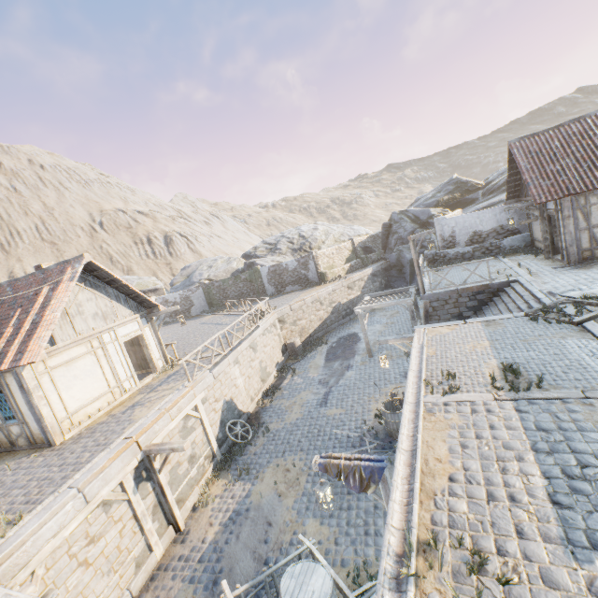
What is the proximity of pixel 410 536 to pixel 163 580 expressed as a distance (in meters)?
7.82

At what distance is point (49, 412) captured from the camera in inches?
393

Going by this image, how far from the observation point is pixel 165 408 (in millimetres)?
10094

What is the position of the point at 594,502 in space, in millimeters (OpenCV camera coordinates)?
(3732, 2565, 3773)

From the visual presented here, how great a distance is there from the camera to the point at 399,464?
512 centimetres

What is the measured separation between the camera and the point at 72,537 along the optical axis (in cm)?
678

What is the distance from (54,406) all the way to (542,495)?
13.2 m

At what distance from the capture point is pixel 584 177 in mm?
12156

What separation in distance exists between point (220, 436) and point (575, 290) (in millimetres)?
14322

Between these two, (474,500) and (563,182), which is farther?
(563,182)

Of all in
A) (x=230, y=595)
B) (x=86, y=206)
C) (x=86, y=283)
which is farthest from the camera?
(x=86, y=206)

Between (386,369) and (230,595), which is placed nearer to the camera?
(230,595)

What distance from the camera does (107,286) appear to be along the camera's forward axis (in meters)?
13.0

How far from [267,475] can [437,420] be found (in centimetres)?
711

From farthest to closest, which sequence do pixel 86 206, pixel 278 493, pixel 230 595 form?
1. pixel 86 206
2. pixel 278 493
3. pixel 230 595

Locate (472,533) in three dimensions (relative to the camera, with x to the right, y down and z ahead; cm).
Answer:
(221, 300, 382)

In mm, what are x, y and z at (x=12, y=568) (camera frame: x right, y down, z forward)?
(-5429, 5110, 5668)

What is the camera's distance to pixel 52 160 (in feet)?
257

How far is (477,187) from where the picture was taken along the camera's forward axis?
110 ft

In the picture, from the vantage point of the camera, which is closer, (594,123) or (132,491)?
(132,491)

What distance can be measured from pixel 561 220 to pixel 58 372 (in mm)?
20755

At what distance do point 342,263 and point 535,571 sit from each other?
28.4 m

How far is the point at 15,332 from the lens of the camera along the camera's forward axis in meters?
10.4
